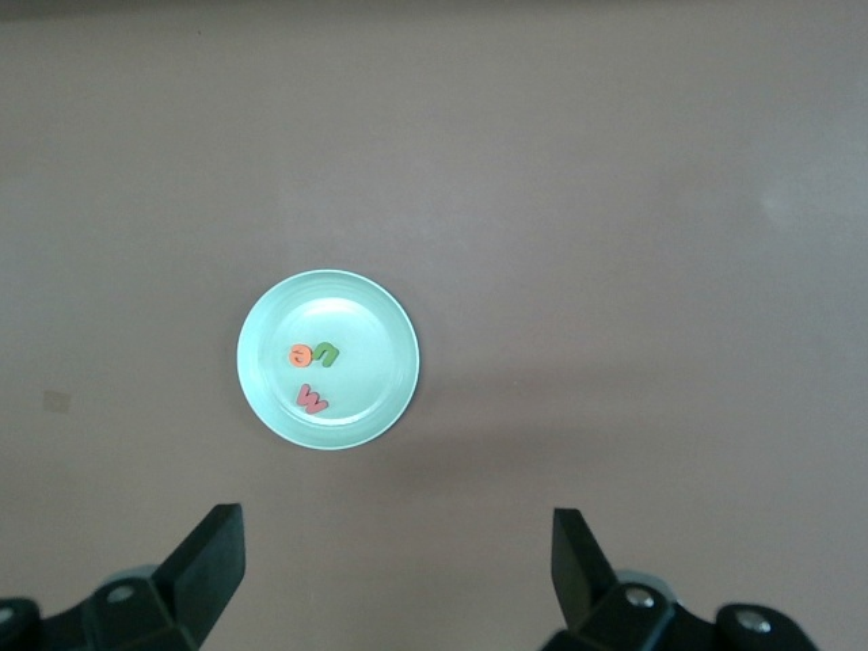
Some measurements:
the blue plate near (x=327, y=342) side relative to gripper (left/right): left
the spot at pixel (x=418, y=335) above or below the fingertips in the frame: above
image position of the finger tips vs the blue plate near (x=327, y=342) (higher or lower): lower
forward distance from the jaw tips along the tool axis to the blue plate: 430 mm
